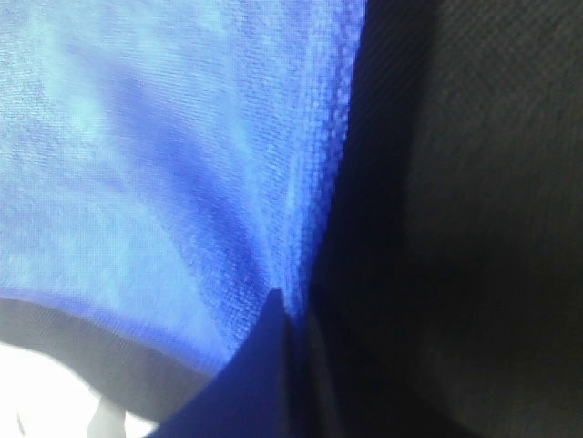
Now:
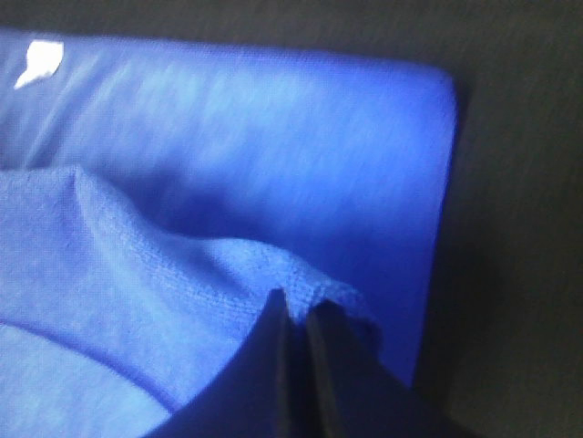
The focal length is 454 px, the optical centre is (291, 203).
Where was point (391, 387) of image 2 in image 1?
on the gripper
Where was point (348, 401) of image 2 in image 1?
on the gripper
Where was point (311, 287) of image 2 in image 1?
moved
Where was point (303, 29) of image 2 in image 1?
out of view
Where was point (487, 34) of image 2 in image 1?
out of view
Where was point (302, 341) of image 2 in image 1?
on the gripper
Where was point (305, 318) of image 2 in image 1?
on the gripper
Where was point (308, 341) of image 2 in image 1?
on the gripper
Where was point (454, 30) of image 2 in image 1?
out of view
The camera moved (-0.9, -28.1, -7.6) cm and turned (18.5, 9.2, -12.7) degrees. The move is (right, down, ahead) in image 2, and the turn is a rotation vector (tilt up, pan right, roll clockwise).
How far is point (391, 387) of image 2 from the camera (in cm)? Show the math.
In image 1: it moves with the camera, so can't triangulate
Depth ≈ 7.3 cm
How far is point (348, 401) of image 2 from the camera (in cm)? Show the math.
In image 1: it moves with the camera, so can't triangulate
Depth ≈ 6.8 cm
